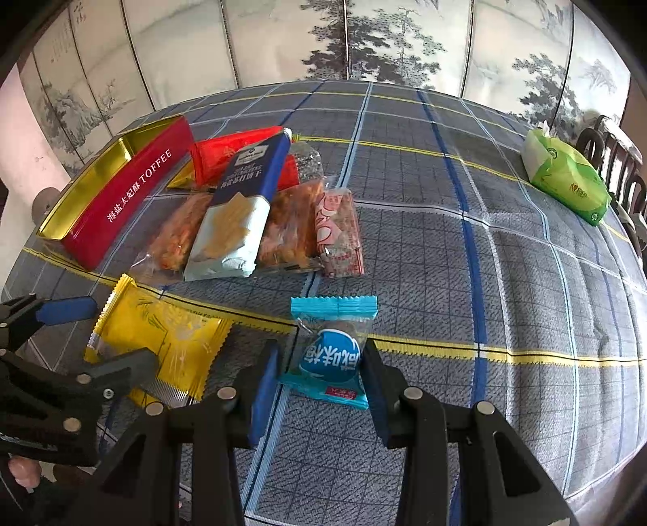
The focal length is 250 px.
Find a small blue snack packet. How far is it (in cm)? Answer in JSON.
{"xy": [324, 371], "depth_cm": 10.1}
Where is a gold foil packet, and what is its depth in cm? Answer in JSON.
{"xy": [185, 340], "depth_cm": 12.2}
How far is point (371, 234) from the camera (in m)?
0.169
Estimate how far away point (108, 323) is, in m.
0.117
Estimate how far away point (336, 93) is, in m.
0.366
